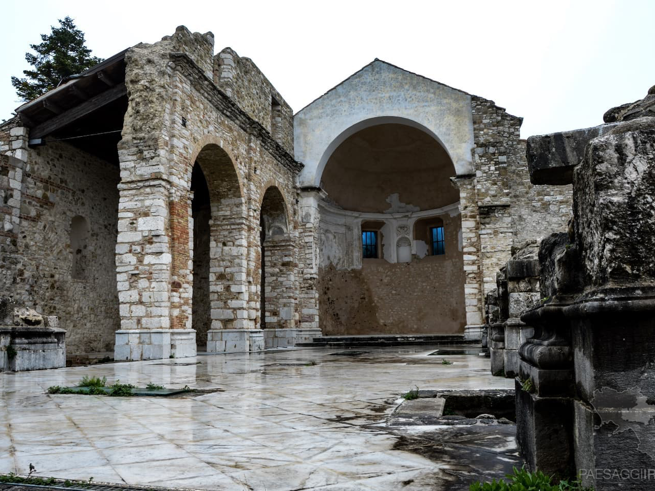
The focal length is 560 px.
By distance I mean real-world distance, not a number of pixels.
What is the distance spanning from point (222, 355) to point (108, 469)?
10.2 metres

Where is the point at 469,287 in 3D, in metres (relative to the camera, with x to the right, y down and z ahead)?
(4.22, 1.26, 16.69)

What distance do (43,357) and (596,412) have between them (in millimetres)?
8238

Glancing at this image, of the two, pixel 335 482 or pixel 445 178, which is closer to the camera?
pixel 335 482

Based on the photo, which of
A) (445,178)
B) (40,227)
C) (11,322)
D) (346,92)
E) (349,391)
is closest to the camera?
(349,391)

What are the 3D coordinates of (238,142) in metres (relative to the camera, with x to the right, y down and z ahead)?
(-2.27, -2.65, 14.33)

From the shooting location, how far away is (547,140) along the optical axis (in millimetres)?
2221

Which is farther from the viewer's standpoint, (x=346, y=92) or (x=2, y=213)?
(x=346, y=92)

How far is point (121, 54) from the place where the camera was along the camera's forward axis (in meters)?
11.4

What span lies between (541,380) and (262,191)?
13.9 m

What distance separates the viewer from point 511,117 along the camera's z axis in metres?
17.0

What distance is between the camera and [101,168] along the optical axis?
1537cm

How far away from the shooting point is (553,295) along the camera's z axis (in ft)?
7.01

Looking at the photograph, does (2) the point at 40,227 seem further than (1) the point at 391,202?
No

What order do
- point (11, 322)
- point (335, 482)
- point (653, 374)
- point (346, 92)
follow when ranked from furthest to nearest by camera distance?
point (346, 92) > point (11, 322) > point (335, 482) > point (653, 374)

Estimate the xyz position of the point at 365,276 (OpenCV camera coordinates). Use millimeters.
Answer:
(1546, 1265, 22813)

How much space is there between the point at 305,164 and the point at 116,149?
19.9 feet

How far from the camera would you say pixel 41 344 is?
26.8 ft

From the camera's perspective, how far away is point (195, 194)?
743 inches

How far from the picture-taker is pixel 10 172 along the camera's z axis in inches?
468

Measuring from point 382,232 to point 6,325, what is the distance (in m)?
17.4

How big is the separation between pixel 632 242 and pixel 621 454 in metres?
0.64

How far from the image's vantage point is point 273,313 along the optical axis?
17.5 metres
